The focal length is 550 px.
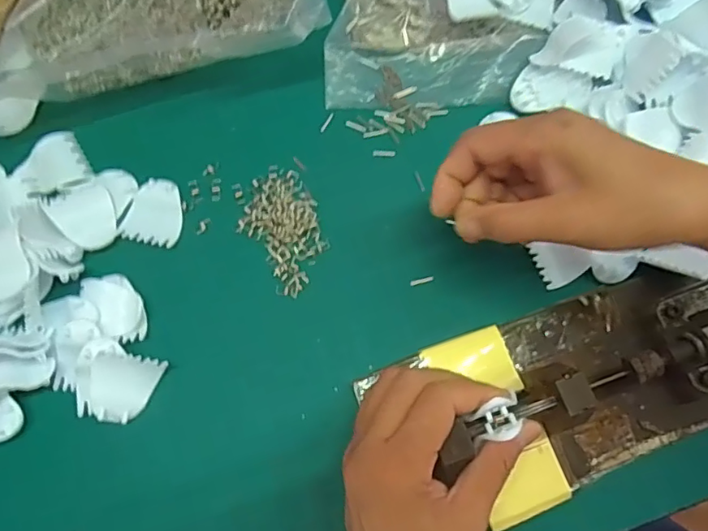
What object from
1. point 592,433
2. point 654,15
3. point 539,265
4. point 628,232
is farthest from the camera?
point 654,15

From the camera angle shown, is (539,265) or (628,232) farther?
(539,265)

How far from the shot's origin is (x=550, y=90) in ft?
1.260

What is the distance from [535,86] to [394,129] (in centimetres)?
10.3

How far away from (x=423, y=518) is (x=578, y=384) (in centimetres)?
10.5

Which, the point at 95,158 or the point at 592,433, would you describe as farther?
the point at 95,158

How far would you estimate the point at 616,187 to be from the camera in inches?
10.07

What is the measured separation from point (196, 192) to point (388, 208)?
0.132 metres

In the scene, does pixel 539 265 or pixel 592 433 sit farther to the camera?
pixel 539 265

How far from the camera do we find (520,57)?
39.3 cm

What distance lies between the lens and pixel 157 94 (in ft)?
1.302

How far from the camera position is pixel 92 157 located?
0.377m

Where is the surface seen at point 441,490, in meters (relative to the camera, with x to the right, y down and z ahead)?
(0.043, 0.111, 0.270)

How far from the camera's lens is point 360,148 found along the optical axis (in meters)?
0.385

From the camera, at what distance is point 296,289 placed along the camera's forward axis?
13.93 inches

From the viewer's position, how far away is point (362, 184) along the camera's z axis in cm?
37.7

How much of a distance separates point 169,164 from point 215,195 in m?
0.040

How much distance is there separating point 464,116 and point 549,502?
0.837 feet

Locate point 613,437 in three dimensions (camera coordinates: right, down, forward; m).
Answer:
(0.153, 0.102, 0.324)

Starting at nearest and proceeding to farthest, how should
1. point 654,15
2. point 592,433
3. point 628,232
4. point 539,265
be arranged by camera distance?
point 628,232, point 592,433, point 539,265, point 654,15

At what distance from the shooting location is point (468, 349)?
0.337 meters

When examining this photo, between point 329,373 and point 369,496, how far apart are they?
0.312ft

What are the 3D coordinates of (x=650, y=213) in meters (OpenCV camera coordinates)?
(0.136, -0.024, 0.251)
